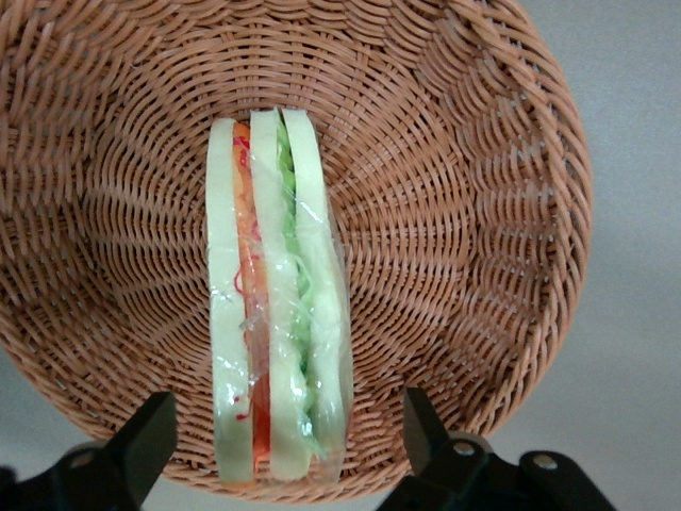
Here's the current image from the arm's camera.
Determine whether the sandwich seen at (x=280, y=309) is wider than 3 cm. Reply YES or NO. YES
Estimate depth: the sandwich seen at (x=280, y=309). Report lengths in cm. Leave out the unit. 14.8
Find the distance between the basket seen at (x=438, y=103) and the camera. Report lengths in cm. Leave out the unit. 20.3
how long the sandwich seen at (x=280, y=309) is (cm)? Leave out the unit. 14.8
